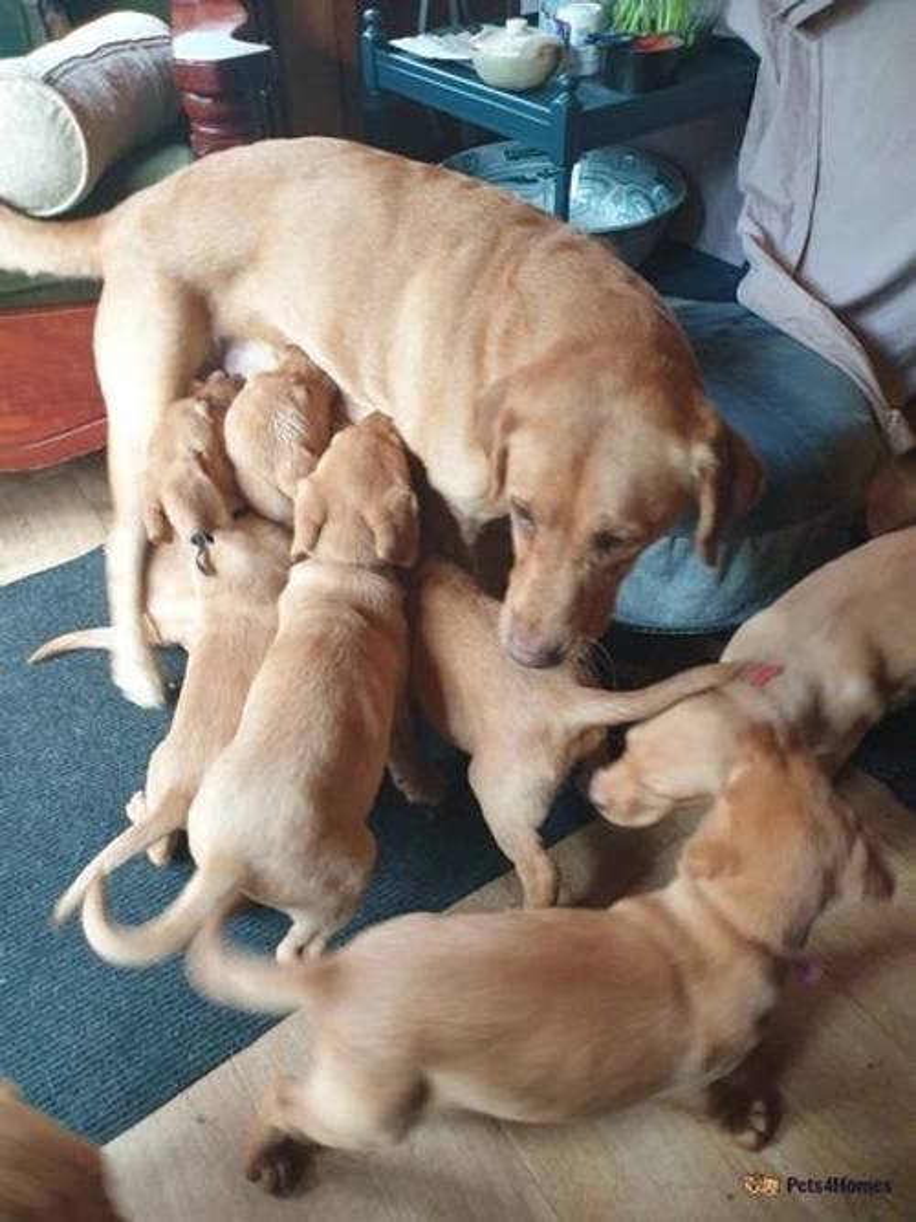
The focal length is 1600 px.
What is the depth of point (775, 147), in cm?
222.5
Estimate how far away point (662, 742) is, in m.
1.702
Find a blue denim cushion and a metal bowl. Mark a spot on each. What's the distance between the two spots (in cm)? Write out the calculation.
Blue denim cushion: pixel (797, 473), depth ≈ 198.0 cm
Metal bowl: pixel (596, 189), depth ≈ 257.2 cm
Difference in the image plane ≈ 54.3 cm
Depth difference = 257.2 - 198.0 = 59.2 cm
Distance = √(difference in the image plane² + depth difference²) = √(54.3² + 59.2²) = 80.3 cm
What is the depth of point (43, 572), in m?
2.300
